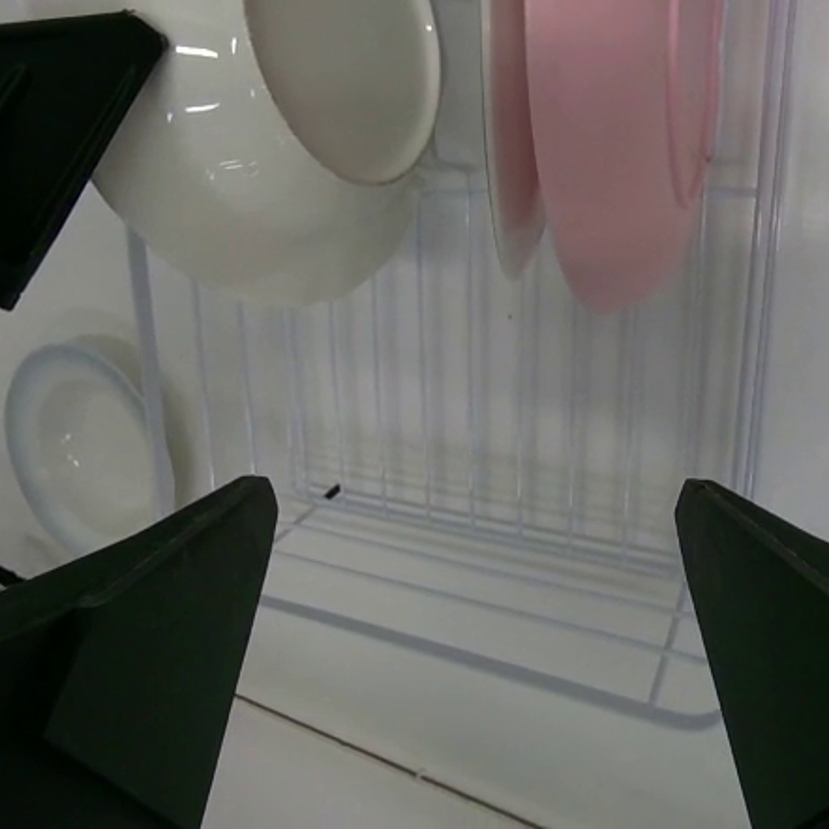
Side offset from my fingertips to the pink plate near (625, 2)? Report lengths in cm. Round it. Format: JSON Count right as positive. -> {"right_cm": 4}
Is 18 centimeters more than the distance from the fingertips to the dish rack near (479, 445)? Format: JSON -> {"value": false}
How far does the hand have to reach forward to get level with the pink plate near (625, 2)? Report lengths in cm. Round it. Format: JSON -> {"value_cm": 10}
